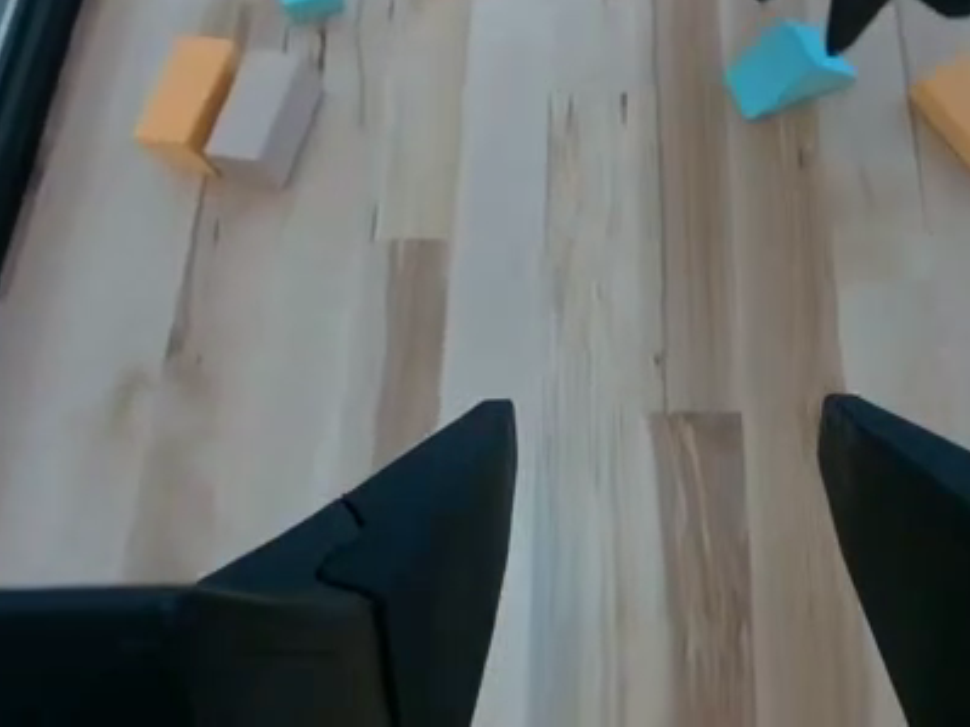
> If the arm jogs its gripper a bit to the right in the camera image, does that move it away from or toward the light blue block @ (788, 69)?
toward
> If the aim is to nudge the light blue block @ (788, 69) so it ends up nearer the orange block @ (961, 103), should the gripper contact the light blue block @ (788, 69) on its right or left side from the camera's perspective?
left
